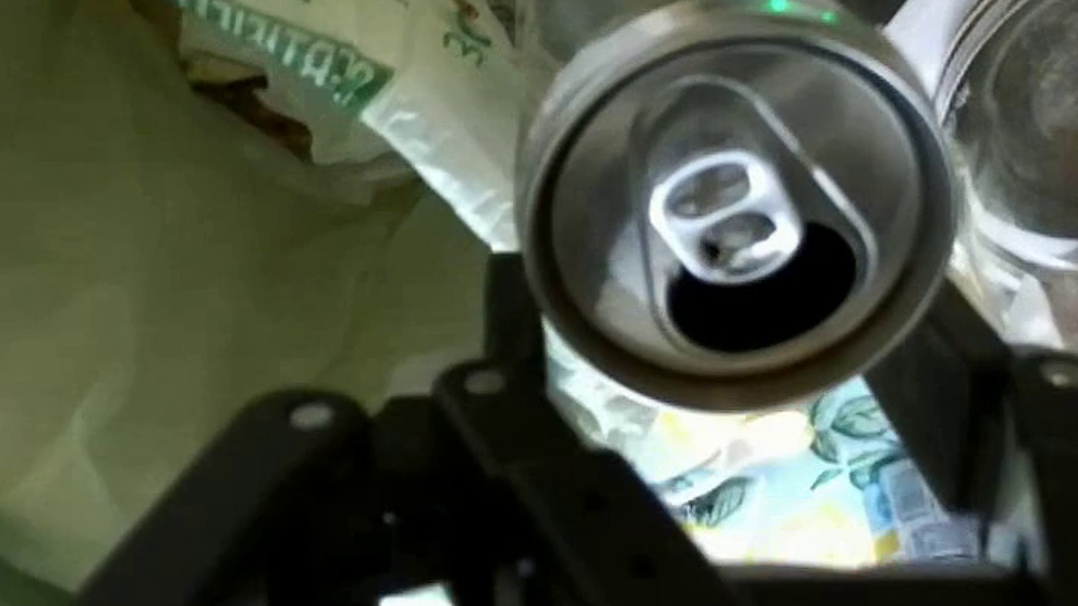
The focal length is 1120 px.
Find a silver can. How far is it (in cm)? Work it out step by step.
Pixel: (735, 202)
Opposite edges: (526, 128), (935, 123)
Size in pixels = sqrt((935 - 526)**2 + (128 - 123)**2) = 409 px
Real size ~ 5.0 cm
Distance = focal length * real size / size in pixels = 1120 * 5.0 / 409 = 13.7 cm
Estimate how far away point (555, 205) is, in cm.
14.2
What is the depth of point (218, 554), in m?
0.096
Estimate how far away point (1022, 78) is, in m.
0.408
